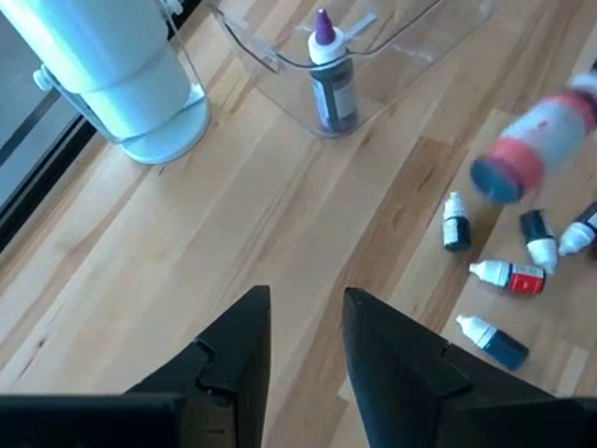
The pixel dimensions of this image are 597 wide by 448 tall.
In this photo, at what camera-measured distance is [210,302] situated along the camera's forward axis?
37.0 centimetres

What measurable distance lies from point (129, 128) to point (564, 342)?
0.386m

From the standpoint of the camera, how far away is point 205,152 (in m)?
0.439

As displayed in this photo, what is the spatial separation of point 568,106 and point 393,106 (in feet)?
0.577

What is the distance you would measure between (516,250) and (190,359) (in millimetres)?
332

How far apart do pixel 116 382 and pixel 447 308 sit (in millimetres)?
275

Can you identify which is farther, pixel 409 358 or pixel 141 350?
pixel 141 350

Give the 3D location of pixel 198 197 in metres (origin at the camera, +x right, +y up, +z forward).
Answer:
(-0.098, 0.026, 0.419)

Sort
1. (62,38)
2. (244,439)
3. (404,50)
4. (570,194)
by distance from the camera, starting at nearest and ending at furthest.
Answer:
1. (244,439)
2. (62,38)
3. (570,194)
4. (404,50)

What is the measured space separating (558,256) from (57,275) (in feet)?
1.436

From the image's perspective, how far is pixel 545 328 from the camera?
31.5 centimetres

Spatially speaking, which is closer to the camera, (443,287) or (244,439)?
(244,439)

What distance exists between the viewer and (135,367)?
0.356m

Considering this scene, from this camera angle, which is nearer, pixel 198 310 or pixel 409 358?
pixel 409 358

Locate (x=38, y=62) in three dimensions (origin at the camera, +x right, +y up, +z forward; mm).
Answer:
(-1184, 735, 1912)

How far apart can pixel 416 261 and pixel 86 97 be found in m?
0.307

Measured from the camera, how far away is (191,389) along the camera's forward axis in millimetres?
57

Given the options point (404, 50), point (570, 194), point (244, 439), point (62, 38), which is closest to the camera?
point (244, 439)

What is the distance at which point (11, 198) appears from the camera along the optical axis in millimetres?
438

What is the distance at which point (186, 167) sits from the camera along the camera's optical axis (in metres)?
0.436

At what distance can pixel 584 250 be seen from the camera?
33.2cm

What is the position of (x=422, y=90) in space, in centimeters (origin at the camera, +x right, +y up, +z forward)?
(11.7, 12.6, 42.2)

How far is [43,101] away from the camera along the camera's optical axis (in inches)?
70.92
